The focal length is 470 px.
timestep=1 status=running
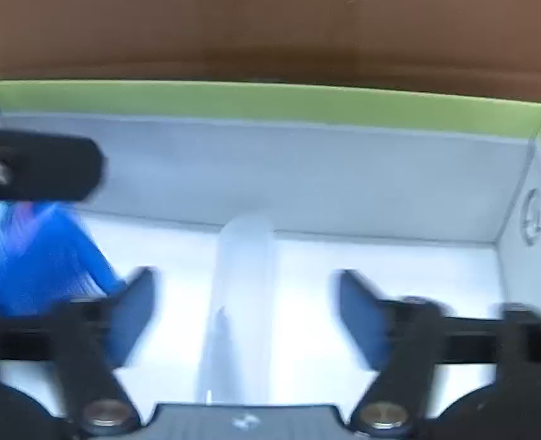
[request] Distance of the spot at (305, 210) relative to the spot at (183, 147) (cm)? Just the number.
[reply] 6.6
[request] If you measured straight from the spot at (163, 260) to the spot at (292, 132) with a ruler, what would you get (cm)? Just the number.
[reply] 9.0
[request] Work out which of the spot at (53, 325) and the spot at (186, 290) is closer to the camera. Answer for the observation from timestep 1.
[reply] spot at (53, 325)
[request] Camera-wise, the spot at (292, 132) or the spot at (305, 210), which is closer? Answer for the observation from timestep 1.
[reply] spot at (292, 132)
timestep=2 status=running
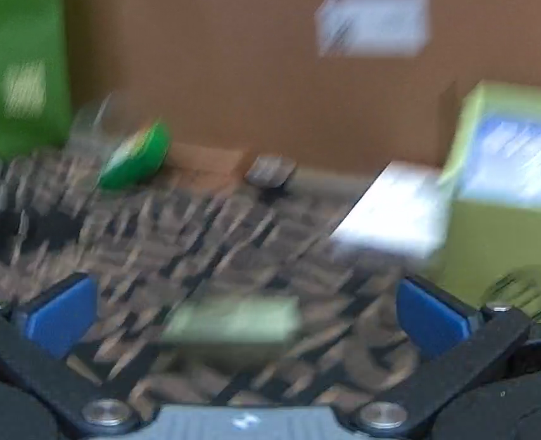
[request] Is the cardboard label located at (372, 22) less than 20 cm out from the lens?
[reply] no
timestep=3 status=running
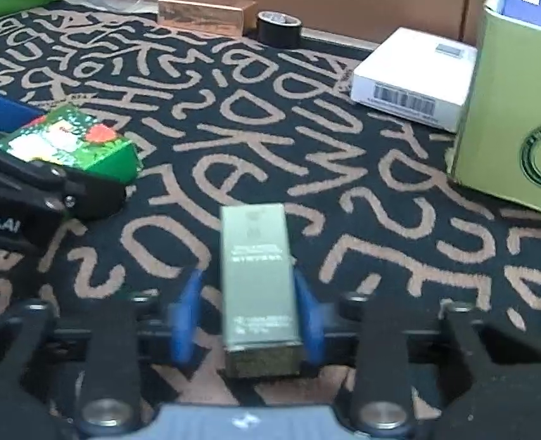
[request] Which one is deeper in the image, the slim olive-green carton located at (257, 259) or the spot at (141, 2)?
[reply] spot at (141, 2)
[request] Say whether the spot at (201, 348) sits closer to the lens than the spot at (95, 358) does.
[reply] no
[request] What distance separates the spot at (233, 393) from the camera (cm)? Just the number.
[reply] 14.5
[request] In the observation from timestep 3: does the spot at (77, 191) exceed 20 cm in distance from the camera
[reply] no
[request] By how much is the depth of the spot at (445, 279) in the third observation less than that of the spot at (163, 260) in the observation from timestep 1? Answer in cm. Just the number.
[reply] 5.0
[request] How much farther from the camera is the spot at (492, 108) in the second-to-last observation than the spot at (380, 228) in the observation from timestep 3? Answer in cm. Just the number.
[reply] 10.8
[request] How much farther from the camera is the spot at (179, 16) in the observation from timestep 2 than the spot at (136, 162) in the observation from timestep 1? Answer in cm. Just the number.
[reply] 17.7
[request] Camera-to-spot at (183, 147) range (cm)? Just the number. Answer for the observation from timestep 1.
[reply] 21.3
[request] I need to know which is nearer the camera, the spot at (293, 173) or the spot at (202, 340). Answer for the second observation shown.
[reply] spot at (202, 340)
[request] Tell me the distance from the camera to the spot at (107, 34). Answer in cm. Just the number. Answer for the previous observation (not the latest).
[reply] 44.6
